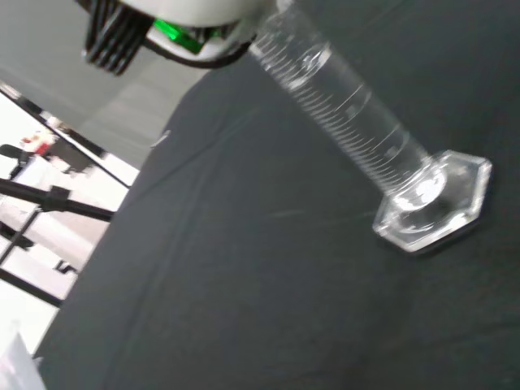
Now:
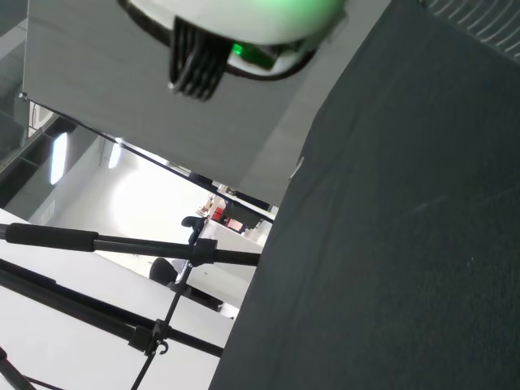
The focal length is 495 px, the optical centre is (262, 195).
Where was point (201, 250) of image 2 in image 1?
[53, 197]
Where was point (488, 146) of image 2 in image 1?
[328, 186]
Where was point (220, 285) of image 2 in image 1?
[38, 227]
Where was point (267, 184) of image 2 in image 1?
[113, 134]
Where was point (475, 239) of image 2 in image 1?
[309, 247]
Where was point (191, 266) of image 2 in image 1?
[39, 211]
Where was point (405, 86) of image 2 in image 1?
[277, 109]
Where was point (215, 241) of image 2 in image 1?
[68, 191]
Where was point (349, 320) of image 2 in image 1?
[208, 286]
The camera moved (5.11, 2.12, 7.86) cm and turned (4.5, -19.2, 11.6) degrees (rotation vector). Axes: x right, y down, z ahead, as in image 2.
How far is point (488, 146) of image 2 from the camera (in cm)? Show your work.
Same point in image 1: (328, 186)
Lens distortion: small
Corrected for the turn = (328, 186) rotated by (-4.5, 19.2, -11.6) degrees = (511, 193)
Parallax in y = 193 - 146 = 47 px
Pixels from centre = 193 - 195 = -2 px
Depth = (focal length · move down - pixels from centre · move ahead) / parallax = (495 · 2.12 - (-2) · 7.86) / 47 = (1049.4 - (-15.72)) / 47 = 1065.12 / 47 = 22.7 cm
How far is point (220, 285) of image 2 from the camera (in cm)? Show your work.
Same point in image 1: (38, 227)
Lens distortion: small
Corrected for the turn = (38, 227) rotated by (-4.5, 19.2, -11.6) degrees = (229, 287)
Parallax in x = 229 - 220 = 9 px, too small to triangulate
Depth ≈ 320.3 cm
